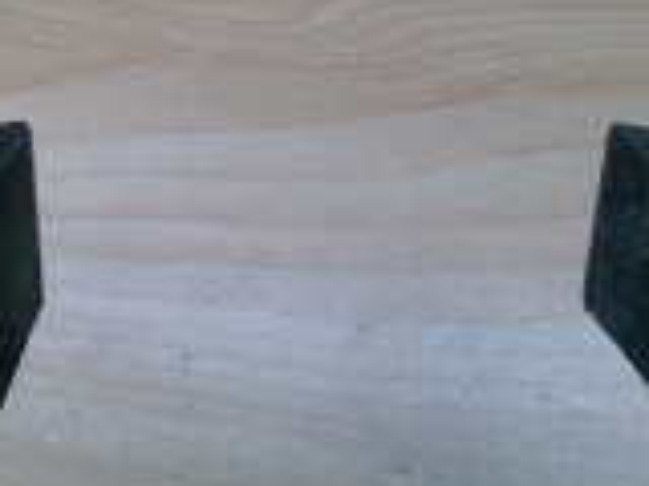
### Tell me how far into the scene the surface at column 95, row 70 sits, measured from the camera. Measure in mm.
That's 204 mm.

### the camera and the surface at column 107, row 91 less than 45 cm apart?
Yes

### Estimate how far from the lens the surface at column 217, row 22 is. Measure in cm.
It's about 21.1 cm away.

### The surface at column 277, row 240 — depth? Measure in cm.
Its depth is about 17.8 cm.

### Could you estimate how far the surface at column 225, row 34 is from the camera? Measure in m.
0.208 m or so.

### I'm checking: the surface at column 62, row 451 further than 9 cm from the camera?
Yes

